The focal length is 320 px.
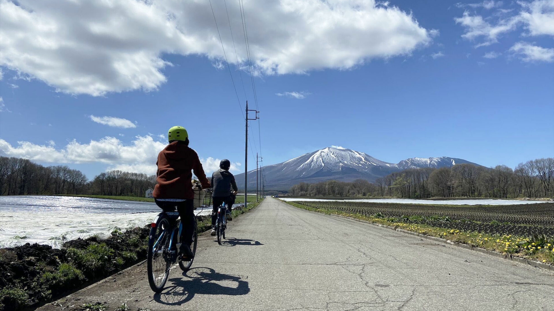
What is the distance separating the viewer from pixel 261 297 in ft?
12.2

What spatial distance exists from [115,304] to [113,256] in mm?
2391

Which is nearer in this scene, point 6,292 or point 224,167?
point 6,292

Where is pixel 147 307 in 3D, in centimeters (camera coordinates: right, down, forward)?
(-138, 163, 337)

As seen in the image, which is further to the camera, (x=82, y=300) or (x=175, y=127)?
(x=175, y=127)

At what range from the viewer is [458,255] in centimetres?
689

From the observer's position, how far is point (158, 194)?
167 inches

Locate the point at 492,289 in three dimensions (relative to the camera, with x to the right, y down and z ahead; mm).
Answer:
(2846, 1768, 4168)

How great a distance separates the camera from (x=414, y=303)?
3.53 metres

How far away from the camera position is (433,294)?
12.7 ft

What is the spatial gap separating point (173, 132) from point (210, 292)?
228 cm

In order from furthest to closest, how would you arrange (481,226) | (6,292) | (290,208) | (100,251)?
(290,208)
(481,226)
(100,251)
(6,292)

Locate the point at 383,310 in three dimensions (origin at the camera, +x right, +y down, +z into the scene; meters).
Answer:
(1.11, 1.63, 3.31)

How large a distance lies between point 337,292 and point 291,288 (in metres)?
0.60

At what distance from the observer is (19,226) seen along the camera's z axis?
29.0 ft

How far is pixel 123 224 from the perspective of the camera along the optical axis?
10.2 metres

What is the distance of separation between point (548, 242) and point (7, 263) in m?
10.3

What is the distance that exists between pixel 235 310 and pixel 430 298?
2283mm

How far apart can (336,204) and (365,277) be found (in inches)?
2190

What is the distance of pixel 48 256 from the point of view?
4684 millimetres

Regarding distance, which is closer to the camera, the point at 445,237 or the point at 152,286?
the point at 152,286

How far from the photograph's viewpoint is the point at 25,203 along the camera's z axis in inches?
1441

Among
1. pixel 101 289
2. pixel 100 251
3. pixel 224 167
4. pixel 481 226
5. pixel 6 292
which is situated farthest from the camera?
pixel 481 226
